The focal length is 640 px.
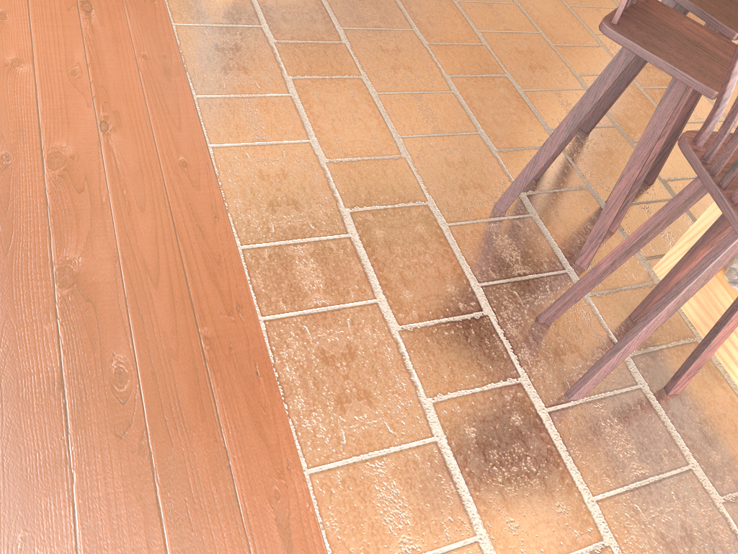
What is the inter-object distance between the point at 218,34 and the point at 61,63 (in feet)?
2.31

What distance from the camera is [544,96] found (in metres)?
3.28

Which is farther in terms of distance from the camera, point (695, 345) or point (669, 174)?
point (669, 174)

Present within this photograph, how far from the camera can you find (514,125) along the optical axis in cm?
305

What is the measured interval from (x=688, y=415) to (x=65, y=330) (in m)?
2.04

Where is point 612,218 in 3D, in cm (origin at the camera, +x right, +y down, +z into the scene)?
(90, -21, 236)

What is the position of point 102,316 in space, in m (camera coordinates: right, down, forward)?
(-0.80, 0.12, 1.92)

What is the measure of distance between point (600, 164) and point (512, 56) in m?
0.85

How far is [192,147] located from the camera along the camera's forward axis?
8.03ft

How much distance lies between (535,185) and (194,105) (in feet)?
4.86

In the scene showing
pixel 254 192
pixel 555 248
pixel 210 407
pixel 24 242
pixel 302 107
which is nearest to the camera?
pixel 210 407

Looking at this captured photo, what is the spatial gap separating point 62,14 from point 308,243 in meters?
1.57

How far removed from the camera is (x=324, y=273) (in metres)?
2.22

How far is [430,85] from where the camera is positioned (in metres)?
3.09

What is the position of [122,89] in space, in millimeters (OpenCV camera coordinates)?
(-988, -751, 2557)

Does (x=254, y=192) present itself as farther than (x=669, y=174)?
No

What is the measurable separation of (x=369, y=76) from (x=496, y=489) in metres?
1.98

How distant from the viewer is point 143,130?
2.44 metres

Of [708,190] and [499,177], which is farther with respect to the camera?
[499,177]

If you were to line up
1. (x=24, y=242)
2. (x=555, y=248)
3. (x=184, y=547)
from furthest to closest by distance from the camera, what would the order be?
1. (x=555, y=248)
2. (x=24, y=242)
3. (x=184, y=547)

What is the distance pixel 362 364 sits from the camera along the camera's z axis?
203cm

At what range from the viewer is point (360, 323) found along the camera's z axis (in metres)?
2.12

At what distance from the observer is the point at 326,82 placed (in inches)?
114
